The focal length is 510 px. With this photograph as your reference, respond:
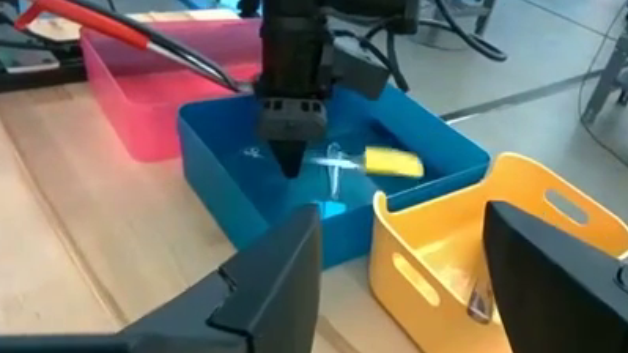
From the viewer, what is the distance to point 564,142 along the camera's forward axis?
252.7cm

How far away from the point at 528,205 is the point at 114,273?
14.21 inches

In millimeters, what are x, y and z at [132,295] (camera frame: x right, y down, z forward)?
(-125, 82, 379)

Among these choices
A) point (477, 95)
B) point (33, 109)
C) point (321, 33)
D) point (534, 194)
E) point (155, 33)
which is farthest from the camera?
point (477, 95)

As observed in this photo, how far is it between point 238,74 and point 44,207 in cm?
31.5

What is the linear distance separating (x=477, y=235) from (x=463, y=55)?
3.040 meters

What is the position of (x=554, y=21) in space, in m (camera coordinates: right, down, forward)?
(2.179, -1.401, 4.367)

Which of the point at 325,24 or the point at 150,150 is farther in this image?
the point at 150,150

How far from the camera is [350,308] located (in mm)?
400

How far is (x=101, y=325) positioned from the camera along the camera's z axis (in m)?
0.357

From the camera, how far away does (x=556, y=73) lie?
3.314 meters

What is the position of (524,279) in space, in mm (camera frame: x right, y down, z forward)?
(35, 17, 83)

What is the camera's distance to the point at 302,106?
395 mm

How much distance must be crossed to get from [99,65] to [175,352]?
20.76 inches

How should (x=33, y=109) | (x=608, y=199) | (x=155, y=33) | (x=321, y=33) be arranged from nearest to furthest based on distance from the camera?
(x=321, y=33) → (x=33, y=109) → (x=155, y=33) → (x=608, y=199)

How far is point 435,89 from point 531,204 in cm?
240.5

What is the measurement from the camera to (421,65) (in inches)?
119.13

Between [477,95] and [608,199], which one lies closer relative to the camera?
[608,199]

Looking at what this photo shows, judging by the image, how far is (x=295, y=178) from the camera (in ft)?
1.701

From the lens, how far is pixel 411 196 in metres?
0.424

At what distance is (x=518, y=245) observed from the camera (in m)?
0.084

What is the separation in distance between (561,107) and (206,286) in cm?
317.6

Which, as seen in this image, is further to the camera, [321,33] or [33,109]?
[33,109]
